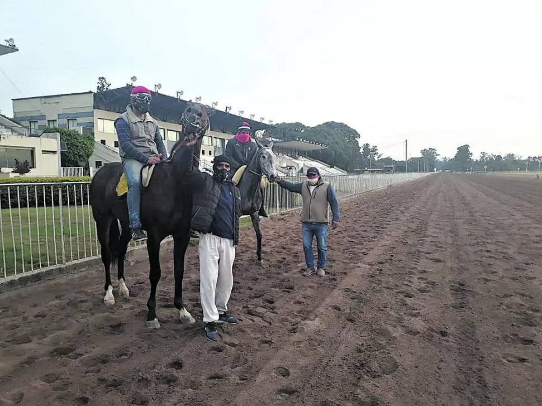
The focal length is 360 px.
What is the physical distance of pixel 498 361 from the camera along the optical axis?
128 inches

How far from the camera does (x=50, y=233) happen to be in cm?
809

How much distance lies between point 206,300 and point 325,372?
1.35 meters

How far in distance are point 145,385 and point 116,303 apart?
2179mm

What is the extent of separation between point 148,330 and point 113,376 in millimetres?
935

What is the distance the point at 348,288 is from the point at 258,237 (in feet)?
6.91

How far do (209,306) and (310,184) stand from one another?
330 centimetres

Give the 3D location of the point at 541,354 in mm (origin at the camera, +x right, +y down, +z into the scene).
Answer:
(2480, 1395, 3350)

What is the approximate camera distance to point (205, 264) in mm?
3707

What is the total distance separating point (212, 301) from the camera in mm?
3697

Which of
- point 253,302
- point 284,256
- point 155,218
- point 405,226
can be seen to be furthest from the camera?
point 405,226

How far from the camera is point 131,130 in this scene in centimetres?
448

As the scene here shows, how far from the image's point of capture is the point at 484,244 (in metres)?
8.35

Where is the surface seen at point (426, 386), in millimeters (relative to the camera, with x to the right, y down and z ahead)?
(1227, 1450, 2877)

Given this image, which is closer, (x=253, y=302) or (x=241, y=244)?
(x=253, y=302)

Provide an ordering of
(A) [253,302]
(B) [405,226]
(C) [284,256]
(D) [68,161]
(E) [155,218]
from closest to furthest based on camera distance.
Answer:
(E) [155,218], (A) [253,302], (C) [284,256], (B) [405,226], (D) [68,161]

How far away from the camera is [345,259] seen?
23.4ft

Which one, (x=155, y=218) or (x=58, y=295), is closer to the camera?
(x=155, y=218)

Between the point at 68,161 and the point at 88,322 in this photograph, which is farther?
the point at 68,161

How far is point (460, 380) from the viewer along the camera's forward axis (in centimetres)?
296

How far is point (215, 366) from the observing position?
3.19 meters

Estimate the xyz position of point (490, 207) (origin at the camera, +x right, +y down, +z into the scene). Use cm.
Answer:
(1010, 21, 1677)

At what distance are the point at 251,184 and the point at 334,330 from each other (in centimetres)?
310
